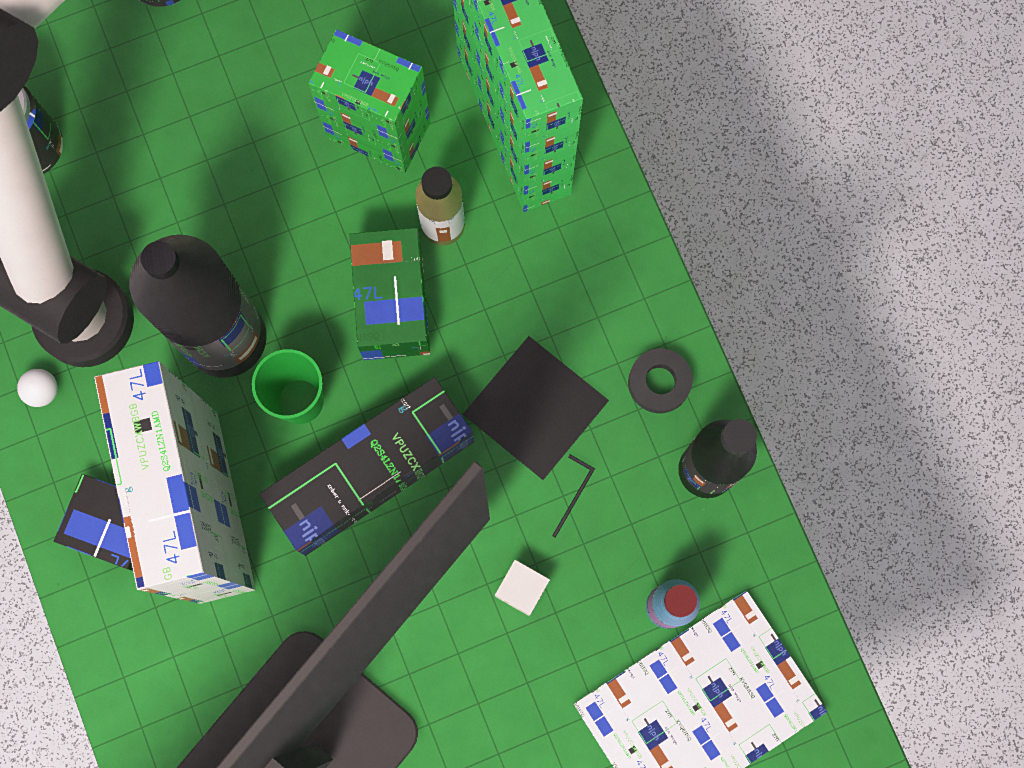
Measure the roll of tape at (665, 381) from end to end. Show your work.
Physical span ≈ 6.7 cm
Edge pixels: (628, 381), (692, 381)
Span in pixels = 692 - 628 = 64 px
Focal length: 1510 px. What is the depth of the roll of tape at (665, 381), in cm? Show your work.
Depth = focal length × physical span / span in pixels = 1510 × 6.7 / 64 = 158.1 cm
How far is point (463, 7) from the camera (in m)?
1.48
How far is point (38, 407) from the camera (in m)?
1.59
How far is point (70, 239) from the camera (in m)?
1.62
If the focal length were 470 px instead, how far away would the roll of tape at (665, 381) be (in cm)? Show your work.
Depth = focal length × physical span / span in pixels = 470 × 6.7 / 64 = 49.2 cm
